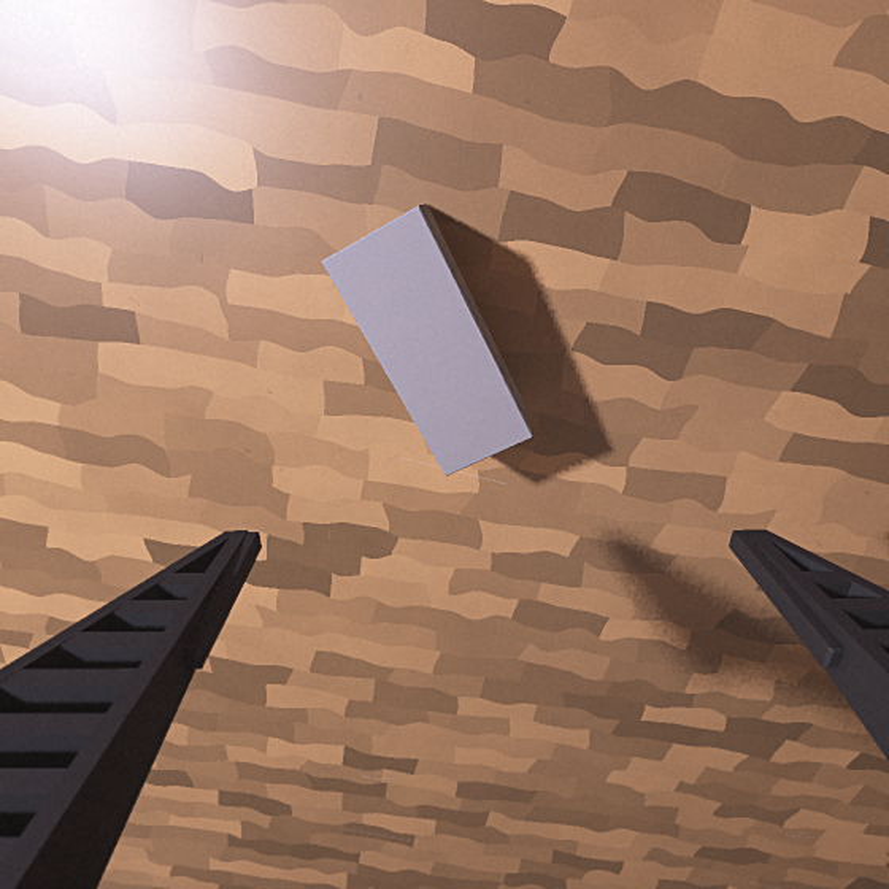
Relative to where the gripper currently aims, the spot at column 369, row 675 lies 0.05 m to the left and 0.16 m down.
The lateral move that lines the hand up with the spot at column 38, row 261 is 0.16 m to the left.
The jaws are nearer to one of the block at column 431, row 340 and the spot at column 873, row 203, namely the block at column 431, row 340.
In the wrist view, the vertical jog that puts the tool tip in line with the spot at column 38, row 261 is 0.04 m up.
